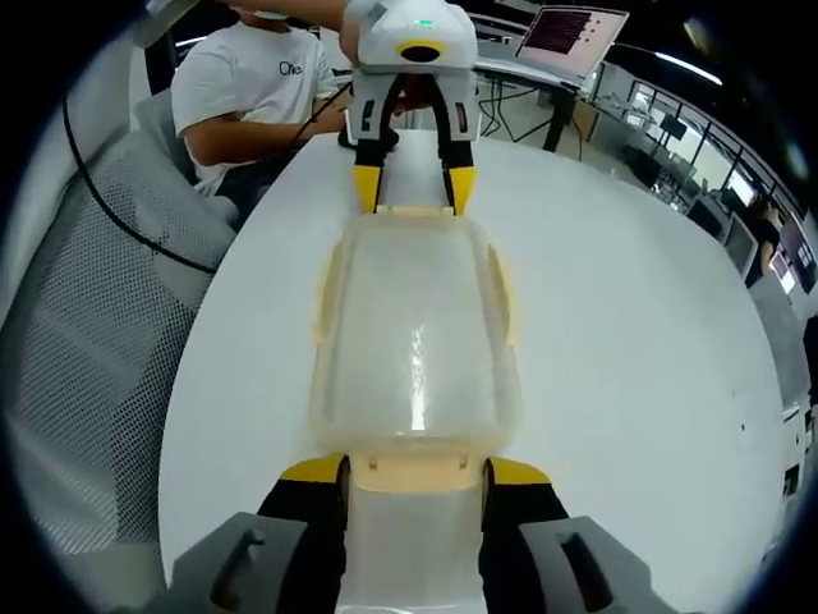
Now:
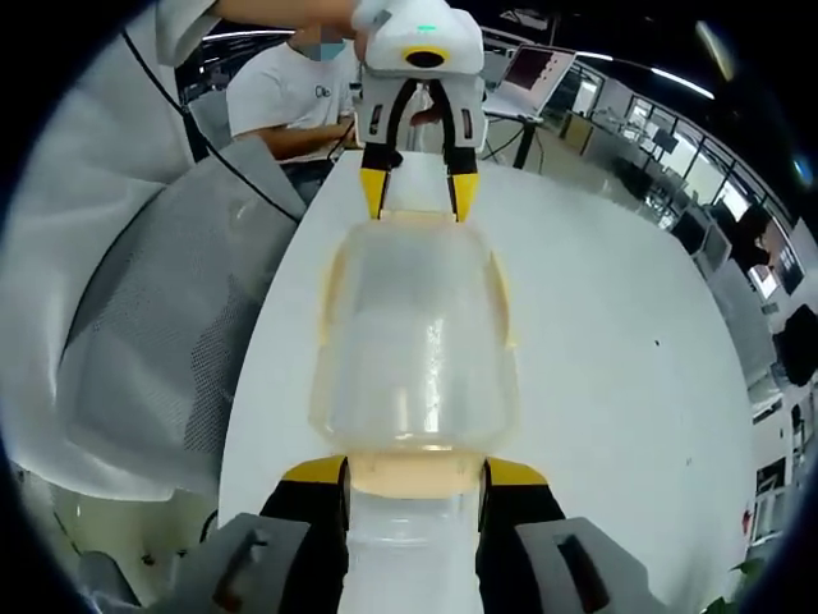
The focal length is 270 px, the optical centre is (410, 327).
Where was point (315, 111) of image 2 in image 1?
[280, 93]
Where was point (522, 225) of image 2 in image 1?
[603, 255]
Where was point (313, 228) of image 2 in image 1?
[230, 284]
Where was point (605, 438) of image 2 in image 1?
out of view
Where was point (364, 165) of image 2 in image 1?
moved
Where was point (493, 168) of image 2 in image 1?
[532, 153]
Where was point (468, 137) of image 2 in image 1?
moved
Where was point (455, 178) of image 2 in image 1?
moved
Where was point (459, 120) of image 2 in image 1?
moved
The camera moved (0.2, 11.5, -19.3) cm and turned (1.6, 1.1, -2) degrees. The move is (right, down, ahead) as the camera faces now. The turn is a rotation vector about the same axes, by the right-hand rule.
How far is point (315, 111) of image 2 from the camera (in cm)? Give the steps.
Match in image 1: (280, 93)
Lens distortion: too large to triangulate
Depth ~ 61.6 cm
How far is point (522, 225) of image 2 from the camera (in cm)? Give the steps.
Match in image 1: (603, 255)
Lens distortion: too large to triangulate
Depth ~ 41.5 cm
